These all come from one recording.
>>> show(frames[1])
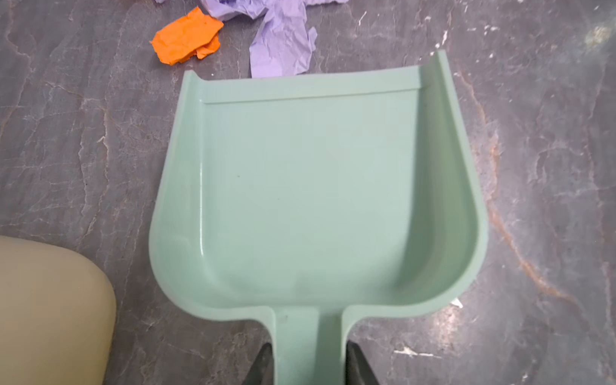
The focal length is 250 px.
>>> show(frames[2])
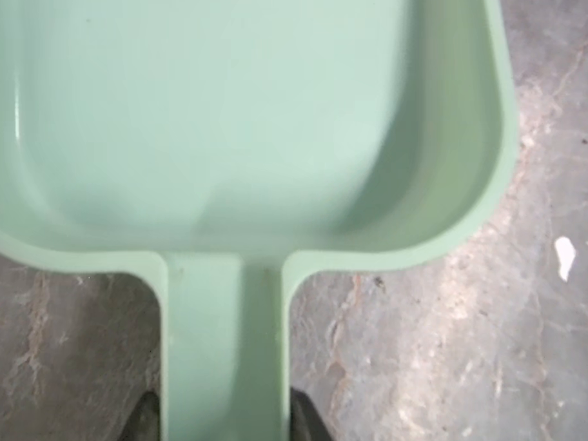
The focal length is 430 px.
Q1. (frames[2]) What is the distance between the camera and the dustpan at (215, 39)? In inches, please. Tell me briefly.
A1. Approximately 4.8 inches.

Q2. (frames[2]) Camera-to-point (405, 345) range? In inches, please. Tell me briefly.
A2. 5.3 inches from the camera.

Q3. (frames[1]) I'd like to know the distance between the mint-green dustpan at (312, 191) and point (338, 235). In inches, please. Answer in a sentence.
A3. That's roughly 0.9 inches.

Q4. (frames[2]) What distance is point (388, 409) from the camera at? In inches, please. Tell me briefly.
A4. Somewhere near 5.3 inches.

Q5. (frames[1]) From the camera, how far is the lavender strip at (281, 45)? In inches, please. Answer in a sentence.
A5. It's about 9.3 inches away.

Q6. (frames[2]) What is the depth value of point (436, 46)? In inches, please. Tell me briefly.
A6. Somewhere near 5.1 inches.

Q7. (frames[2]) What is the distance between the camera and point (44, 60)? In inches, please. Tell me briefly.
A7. 4.4 inches from the camera.

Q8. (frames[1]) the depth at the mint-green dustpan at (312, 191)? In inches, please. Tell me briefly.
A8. 5.0 inches.

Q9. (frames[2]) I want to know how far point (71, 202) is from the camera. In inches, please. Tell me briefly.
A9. Maybe 4.5 inches.

